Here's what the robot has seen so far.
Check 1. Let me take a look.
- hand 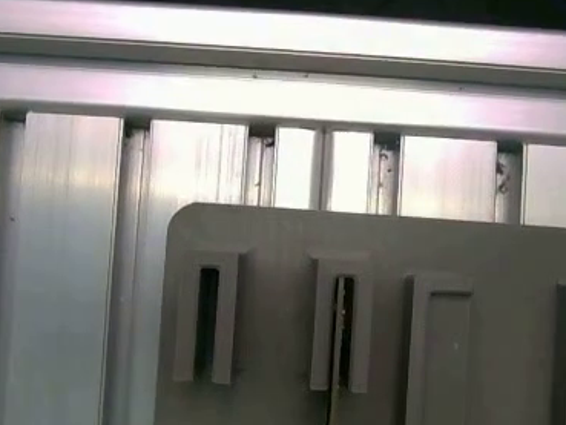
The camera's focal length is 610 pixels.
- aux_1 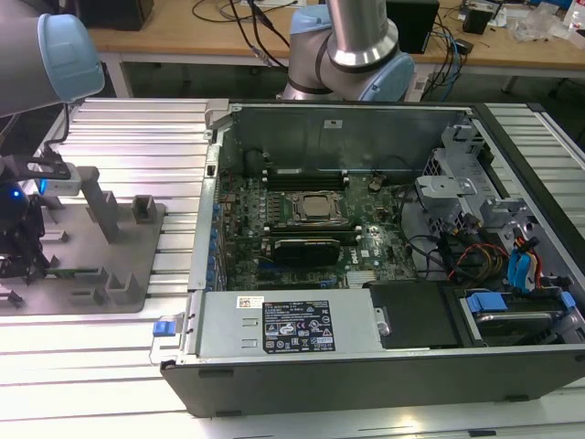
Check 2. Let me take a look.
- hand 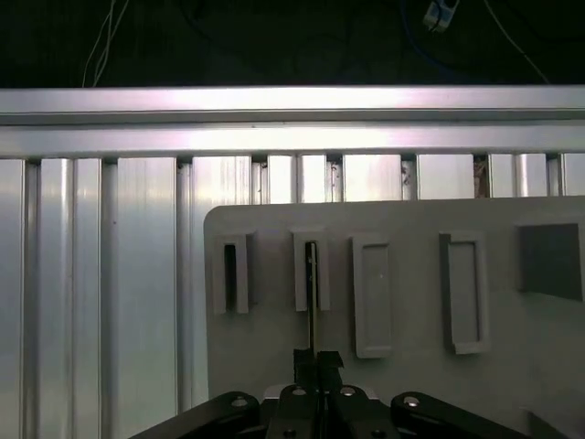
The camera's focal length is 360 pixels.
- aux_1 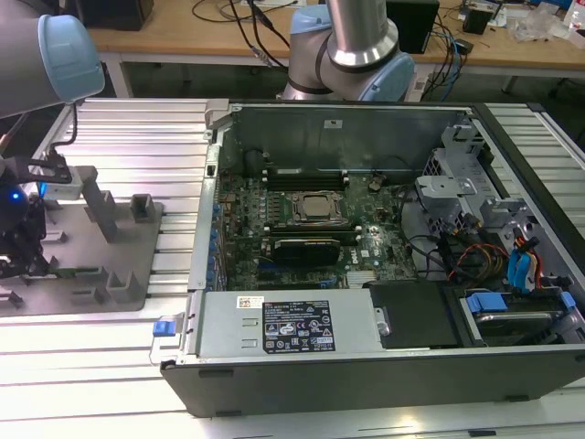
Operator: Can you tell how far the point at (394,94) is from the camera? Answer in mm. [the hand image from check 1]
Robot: 197
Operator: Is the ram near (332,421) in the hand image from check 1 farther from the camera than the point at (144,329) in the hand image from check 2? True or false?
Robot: false
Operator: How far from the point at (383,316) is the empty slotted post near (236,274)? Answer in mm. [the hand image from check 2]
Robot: 73
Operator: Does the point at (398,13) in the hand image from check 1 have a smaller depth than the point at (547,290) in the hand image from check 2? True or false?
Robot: false
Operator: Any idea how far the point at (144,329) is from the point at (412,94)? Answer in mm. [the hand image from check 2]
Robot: 190
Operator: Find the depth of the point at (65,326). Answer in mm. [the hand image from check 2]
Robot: 188
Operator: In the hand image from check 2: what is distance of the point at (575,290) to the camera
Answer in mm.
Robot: 151
